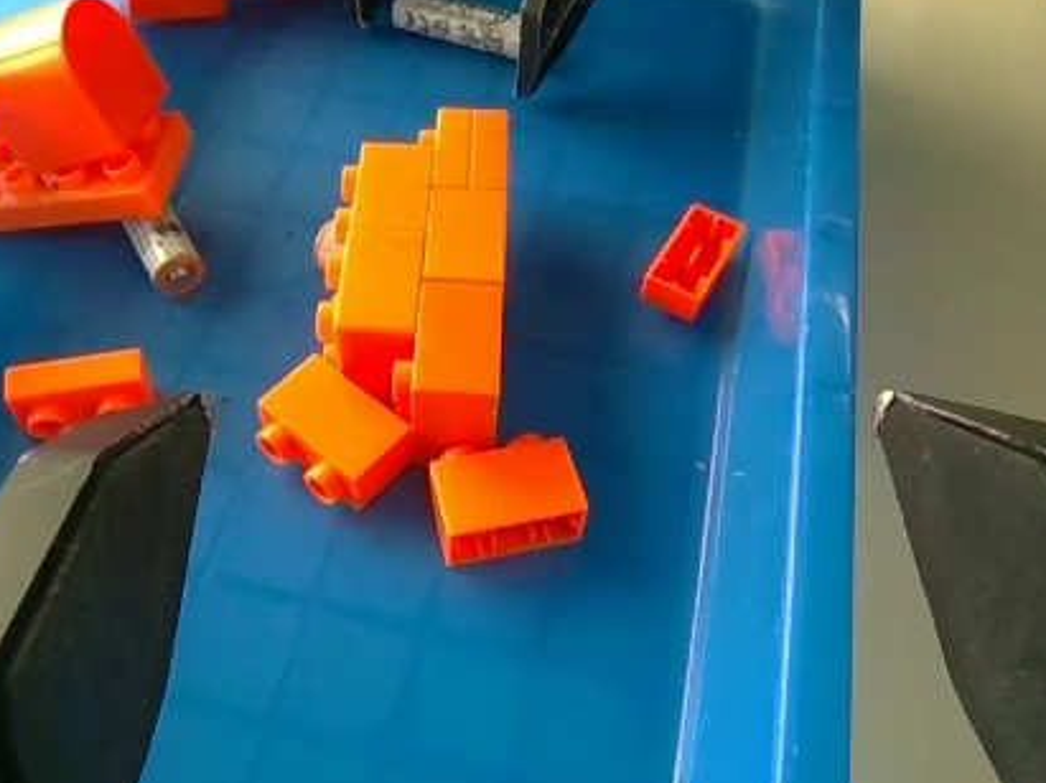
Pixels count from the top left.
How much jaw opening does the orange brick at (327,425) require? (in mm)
20 millimeters.
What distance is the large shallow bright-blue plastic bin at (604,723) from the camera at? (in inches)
7.7 inches.
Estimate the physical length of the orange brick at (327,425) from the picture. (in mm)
32 millimeters.
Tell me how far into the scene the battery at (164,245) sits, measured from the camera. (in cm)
24.6 centimeters.
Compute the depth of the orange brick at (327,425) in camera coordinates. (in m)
0.214 meters.
